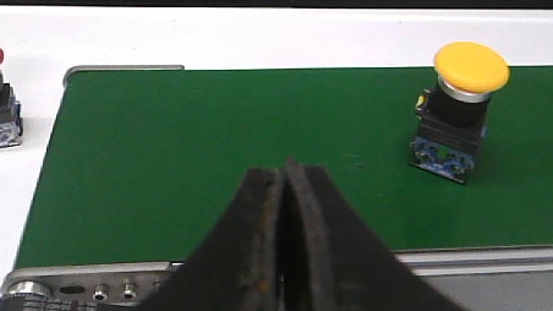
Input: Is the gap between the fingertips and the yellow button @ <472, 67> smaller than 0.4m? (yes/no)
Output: yes
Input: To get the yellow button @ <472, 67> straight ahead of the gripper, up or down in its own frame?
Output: down
